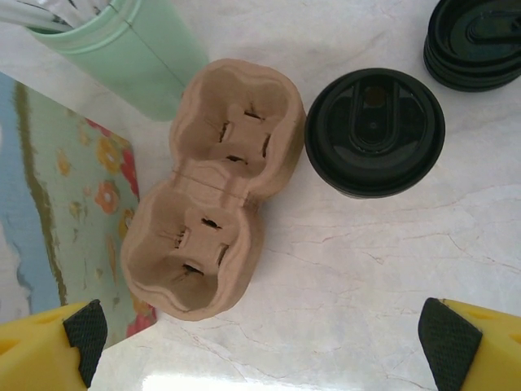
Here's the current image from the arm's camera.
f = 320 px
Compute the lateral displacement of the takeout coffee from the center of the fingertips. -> 73 millimeters right
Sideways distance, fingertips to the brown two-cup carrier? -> 37 millimeters left
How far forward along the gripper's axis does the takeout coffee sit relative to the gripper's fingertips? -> Around 132 millimeters
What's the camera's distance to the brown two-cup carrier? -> Around 277 millimeters
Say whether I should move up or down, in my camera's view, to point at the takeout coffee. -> Up
